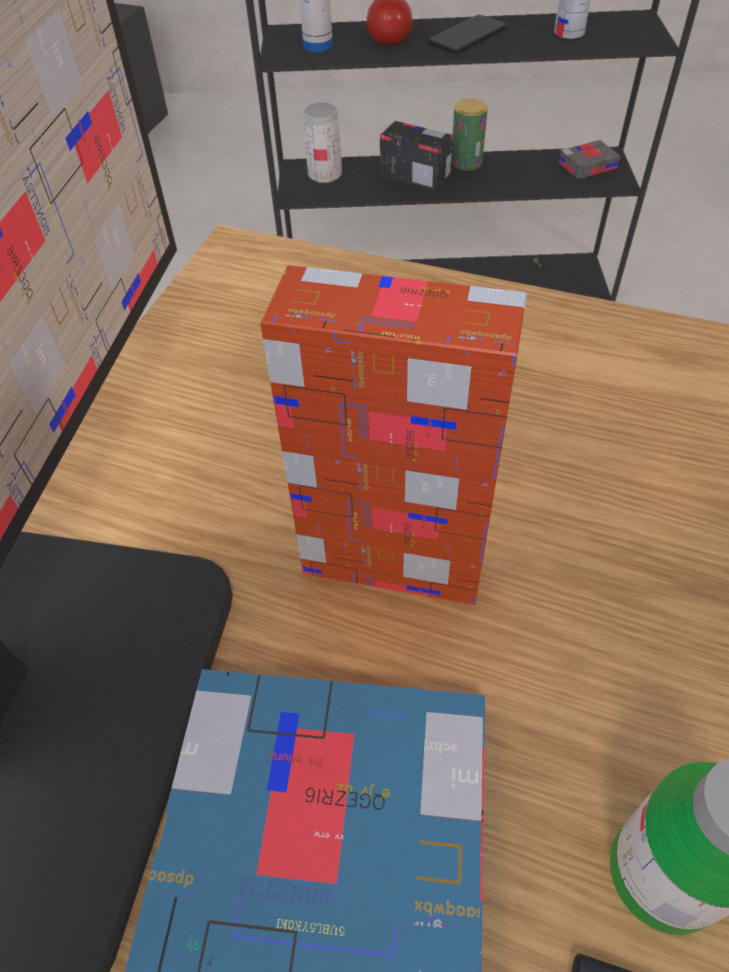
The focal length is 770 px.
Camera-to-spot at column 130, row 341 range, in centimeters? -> Approx. 56.9 cm
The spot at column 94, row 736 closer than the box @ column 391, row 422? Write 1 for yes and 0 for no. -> 0
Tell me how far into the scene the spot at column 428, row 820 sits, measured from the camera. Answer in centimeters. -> Approx. 33.2 cm
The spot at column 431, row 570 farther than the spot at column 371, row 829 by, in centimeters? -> Approx. 7.6 cm
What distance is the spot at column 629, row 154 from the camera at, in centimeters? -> Approx. 214.1 cm
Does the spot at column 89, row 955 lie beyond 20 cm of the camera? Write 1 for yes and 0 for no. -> 1
